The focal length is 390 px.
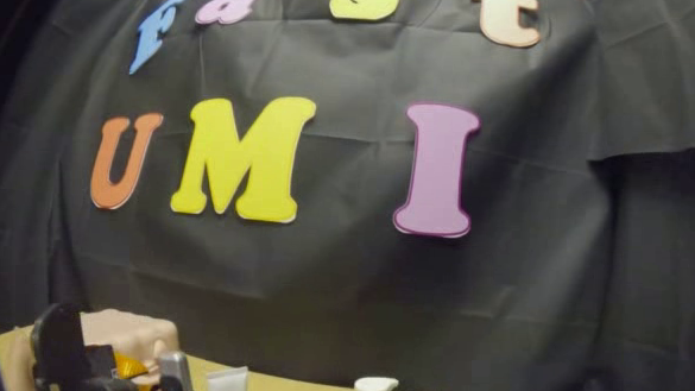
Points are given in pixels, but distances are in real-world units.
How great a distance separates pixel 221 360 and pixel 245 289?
21.2 cm

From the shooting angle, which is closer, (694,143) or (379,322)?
(694,143)

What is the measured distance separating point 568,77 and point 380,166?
591mm

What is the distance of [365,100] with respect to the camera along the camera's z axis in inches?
36.66

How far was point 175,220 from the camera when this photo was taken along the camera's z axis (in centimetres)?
91.4

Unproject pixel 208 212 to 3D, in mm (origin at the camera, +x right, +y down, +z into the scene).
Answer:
(-337, 27, 908)

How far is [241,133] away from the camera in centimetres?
93.7

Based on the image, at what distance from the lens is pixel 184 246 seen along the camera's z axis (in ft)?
2.948

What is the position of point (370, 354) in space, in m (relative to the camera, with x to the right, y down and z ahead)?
(0.043, 0.403, 0.813)

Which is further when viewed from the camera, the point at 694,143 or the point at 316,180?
the point at 316,180

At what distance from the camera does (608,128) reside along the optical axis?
82.9 centimetres

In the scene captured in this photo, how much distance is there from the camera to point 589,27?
0.928 m

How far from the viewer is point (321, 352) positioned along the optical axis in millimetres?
825

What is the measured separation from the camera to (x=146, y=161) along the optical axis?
95.6 cm

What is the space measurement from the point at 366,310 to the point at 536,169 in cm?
55.3

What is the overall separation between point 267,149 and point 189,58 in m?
0.450

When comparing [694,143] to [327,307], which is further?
[327,307]

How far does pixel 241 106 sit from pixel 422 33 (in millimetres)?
500

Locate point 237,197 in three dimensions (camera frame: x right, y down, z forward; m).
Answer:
(-0.262, -0.006, 0.908)

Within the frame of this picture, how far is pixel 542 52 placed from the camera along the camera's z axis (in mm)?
914

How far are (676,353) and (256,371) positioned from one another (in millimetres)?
943
